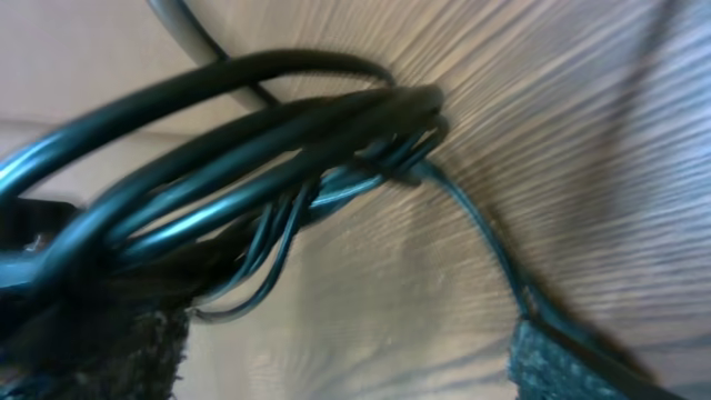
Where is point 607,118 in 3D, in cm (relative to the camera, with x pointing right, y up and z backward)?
(8.5, 2.7, -11.9)

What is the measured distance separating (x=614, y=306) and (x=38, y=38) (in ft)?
2.62

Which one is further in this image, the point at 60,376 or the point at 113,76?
the point at 113,76

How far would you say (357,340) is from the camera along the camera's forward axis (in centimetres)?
26.5

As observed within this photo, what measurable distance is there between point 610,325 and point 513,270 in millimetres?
38

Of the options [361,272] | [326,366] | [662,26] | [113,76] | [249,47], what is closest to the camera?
[662,26]

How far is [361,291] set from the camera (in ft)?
0.85

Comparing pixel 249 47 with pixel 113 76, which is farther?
pixel 113 76

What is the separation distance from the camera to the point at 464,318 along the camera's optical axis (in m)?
0.17

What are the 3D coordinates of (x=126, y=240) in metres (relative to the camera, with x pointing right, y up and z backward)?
(-0.047, -0.009, -0.074)

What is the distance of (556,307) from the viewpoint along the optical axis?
0.447 feet

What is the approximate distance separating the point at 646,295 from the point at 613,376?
68 millimetres

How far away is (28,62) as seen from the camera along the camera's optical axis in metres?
0.61

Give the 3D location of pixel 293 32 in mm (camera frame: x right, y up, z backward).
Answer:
(-57, 161, -349)

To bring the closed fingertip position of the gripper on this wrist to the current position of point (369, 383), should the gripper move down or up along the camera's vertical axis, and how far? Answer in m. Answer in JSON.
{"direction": "down", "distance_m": 0.096}

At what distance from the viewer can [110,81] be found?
2.241 feet

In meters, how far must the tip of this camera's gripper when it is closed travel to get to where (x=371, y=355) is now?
0.17

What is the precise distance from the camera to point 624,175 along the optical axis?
115 mm

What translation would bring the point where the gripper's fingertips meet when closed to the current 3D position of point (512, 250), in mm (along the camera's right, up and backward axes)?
(68, 13, -57)

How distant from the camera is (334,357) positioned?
297 mm

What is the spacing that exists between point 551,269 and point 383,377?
14.6 cm

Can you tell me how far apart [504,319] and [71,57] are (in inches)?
30.52

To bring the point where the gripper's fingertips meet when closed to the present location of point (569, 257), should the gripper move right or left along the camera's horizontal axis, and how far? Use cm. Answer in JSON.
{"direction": "right", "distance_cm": 8.0}

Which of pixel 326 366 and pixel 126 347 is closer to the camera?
pixel 126 347

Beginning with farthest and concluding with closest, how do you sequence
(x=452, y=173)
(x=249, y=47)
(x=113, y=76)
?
(x=113, y=76), (x=249, y=47), (x=452, y=173)

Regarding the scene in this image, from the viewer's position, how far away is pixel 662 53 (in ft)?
0.35

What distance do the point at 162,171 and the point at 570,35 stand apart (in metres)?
0.14
